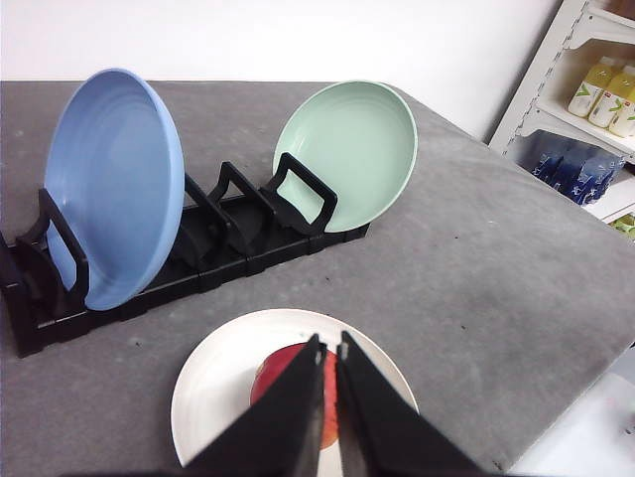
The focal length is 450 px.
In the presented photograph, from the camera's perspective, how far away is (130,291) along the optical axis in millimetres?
353

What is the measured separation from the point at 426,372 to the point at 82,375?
31.2cm

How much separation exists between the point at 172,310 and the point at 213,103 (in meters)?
0.483

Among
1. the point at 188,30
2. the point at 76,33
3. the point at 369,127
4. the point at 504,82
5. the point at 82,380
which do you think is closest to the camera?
the point at 82,380

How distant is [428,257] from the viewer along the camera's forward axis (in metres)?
0.621

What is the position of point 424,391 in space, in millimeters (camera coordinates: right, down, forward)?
(92, 150, 441)

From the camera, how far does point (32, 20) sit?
25.20 inches

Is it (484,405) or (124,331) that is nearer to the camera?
(124,331)

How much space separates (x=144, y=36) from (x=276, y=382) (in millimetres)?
810

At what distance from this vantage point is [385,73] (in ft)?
3.889

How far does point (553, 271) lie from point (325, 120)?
1.337ft

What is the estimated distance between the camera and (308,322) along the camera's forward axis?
0.438m

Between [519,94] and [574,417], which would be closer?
[574,417]

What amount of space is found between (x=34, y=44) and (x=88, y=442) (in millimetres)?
605

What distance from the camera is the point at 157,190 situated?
35.7 cm

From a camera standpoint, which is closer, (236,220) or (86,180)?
(86,180)

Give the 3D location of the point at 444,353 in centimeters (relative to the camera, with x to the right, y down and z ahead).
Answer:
(12.3, 12.5, 48.8)

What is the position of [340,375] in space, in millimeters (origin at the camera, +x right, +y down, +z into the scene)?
(2, 30, 100)

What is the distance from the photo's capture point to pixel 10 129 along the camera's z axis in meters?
0.579

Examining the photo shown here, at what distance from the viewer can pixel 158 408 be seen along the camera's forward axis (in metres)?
0.356

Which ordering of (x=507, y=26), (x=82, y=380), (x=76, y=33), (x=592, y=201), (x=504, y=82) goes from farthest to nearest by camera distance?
(x=592, y=201) > (x=504, y=82) > (x=507, y=26) > (x=76, y=33) > (x=82, y=380)

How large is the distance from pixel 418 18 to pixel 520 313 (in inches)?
33.50

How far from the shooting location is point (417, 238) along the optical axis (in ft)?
2.135
